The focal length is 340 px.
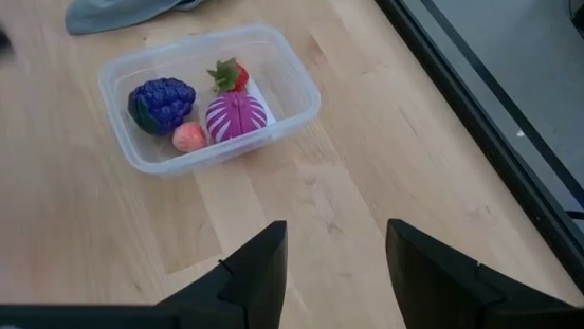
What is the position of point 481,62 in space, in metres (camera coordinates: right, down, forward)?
(0.954, -0.510, 1.697)

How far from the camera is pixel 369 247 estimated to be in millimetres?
312

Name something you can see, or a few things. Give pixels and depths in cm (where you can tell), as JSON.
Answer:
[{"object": "clear tupperware", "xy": [212, 94]}, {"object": "dark blue fruit", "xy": [161, 102], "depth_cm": 30.1}, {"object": "strawberry", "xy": [230, 76], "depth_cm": 34.2}]

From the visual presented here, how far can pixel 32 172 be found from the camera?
30.4cm

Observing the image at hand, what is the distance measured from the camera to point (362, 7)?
45.8 centimetres

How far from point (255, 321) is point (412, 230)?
0.050m

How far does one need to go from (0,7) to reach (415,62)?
1.537 feet

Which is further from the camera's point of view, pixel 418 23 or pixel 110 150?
pixel 418 23

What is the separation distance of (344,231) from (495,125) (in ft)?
0.706

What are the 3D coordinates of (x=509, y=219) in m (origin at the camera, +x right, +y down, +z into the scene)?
(0.224, 0.057, 0.342)

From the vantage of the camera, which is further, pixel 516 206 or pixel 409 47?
pixel 409 47

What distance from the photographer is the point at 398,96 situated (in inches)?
15.59

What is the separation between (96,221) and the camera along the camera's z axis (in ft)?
0.959

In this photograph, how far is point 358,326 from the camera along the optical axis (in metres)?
0.279

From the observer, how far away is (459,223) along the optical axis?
333mm

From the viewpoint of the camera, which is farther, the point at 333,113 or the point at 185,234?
the point at 333,113

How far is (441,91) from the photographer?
0.405 metres
